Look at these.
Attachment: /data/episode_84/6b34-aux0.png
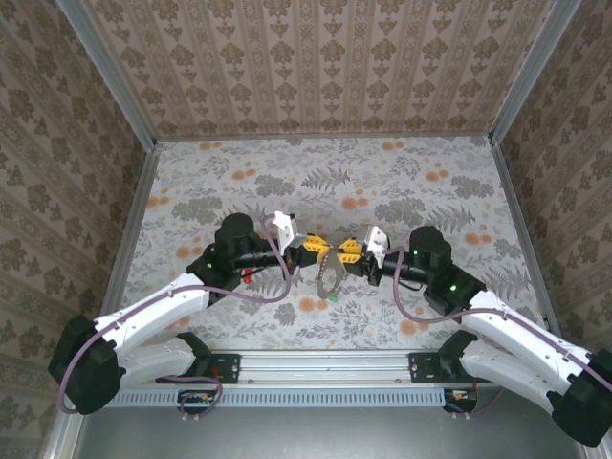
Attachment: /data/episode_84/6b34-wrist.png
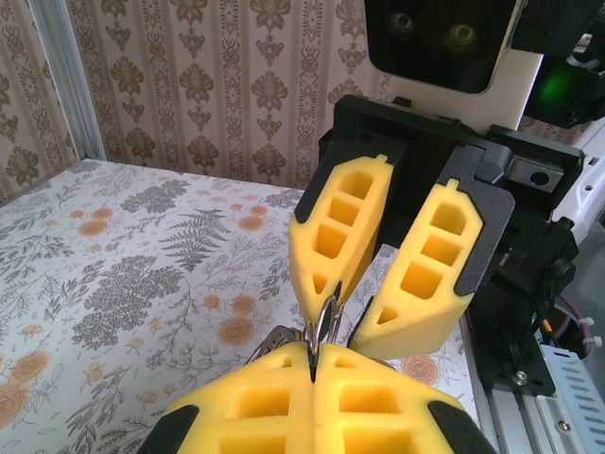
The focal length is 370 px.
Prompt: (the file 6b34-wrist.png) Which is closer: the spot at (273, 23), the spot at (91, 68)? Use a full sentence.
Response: In the comparison between the spot at (273, 23) and the spot at (91, 68), the closer to the camera is the spot at (273, 23).

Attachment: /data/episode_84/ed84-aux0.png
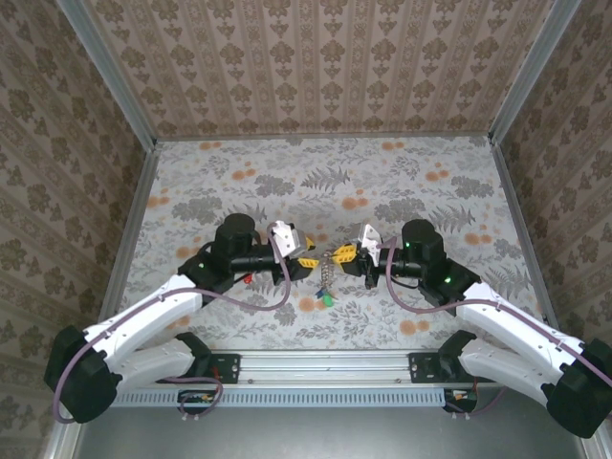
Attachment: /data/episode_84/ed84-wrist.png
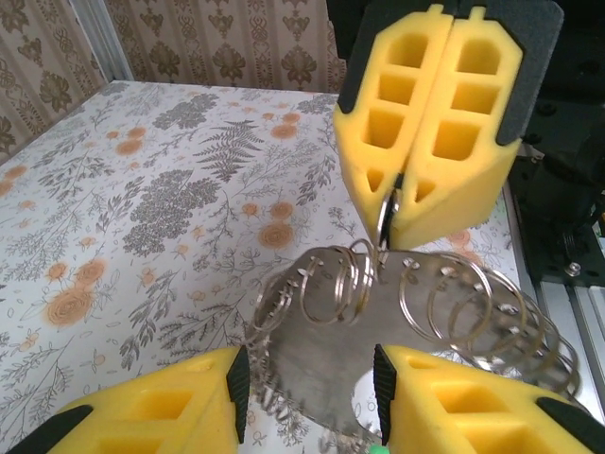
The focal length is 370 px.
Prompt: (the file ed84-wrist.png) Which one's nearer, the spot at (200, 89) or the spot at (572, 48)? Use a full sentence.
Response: The nearer to the camera, of the spot at (200, 89) and the spot at (572, 48), is the spot at (572, 48).

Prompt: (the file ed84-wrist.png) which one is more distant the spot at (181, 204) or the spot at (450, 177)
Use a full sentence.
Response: Out of the spot at (181, 204) and the spot at (450, 177), the one further from the camera is the spot at (181, 204).

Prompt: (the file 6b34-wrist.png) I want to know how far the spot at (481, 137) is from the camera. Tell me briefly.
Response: The depth of the spot at (481, 137) is 0.146 m.

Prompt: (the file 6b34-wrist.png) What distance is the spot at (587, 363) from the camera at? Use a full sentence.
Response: Along the camera's viewing axis, the spot at (587, 363) is 0.406 m out.

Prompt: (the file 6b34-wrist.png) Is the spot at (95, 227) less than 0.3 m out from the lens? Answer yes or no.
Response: No

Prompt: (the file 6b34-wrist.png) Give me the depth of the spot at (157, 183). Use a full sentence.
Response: The range from the camera to the spot at (157, 183) is 0.683 m.

